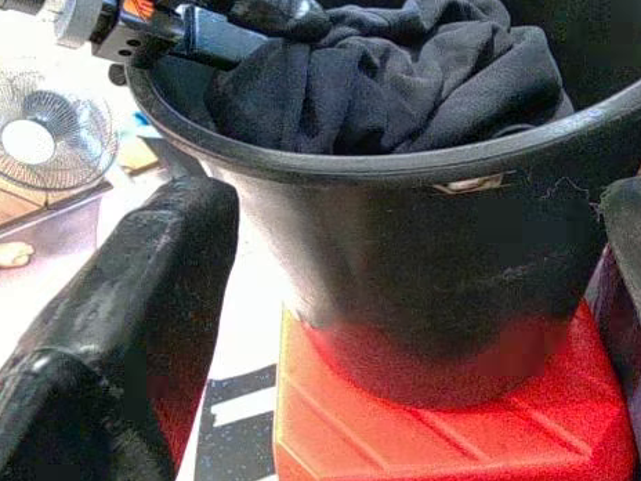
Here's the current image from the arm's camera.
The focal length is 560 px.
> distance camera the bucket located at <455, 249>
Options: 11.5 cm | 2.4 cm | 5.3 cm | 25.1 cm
25.1 cm
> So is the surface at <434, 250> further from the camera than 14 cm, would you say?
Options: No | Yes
Yes
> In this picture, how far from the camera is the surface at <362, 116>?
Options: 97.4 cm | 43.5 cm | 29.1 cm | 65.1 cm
29.1 cm
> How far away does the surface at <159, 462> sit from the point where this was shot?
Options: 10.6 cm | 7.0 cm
7.0 cm
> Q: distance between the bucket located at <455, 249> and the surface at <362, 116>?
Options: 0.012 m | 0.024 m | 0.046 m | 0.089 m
0.089 m
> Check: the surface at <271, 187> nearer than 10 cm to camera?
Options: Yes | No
No
